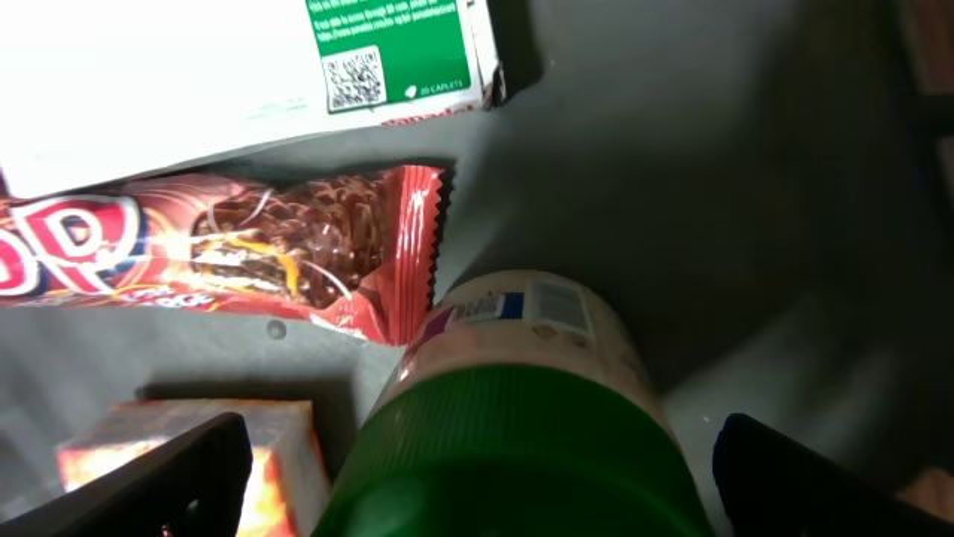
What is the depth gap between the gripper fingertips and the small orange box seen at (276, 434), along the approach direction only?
roughly 0.033 meters

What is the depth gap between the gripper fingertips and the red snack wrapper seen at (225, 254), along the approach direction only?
roughly 0.044 meters

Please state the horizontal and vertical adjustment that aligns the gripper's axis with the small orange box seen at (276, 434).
left: 0.058 meters, down: 0.032 meters

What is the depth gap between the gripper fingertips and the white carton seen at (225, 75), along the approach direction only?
roughly 0.051 meters

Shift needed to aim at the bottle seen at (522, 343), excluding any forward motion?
right: 0.008 meters, up: 0.022 meters

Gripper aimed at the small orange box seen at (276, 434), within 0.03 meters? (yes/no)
no

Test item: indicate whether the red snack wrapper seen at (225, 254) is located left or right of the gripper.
left

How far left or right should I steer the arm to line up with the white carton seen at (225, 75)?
left: 0.059 meters

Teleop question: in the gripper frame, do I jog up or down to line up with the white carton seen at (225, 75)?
up

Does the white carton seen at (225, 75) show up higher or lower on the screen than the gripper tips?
higher

